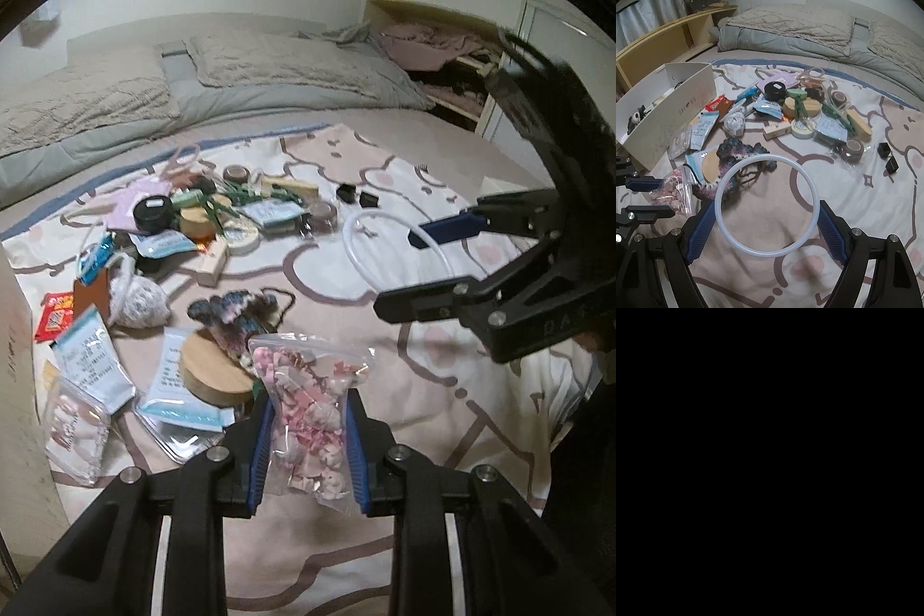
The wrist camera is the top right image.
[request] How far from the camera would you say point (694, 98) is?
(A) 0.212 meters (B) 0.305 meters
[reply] (B) 0.305 meters
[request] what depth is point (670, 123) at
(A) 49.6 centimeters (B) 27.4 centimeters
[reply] (B) 27.4 centimeters
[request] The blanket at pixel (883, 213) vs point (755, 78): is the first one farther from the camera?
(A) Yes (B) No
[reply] (B) No
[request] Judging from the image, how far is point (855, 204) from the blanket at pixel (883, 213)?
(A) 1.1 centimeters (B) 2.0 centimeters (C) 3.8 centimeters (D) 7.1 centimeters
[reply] (D) 7.1 centimeters
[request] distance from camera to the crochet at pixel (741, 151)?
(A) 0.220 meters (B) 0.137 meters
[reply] (A) 0.220 meters
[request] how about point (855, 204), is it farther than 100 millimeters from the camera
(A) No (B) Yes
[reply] (B) Yes
